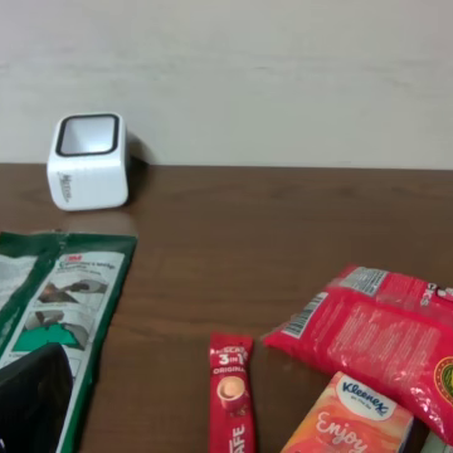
From the wrist camera, does the orange Kleenex pack show up left or right of the gripper?
Answer:
Should be right.
Distance and direction, both horizontal and vertical, from the gripper's aim to the red wrapper at column 229, row 410? Round it.
Answer:
Just 0.02m left and 0.14m down.
Question for the scene: gripper goes 0.05m ahead in its facing direction — is the red wrapper at column 229, row 410 still beyond it?
Answer:
yes
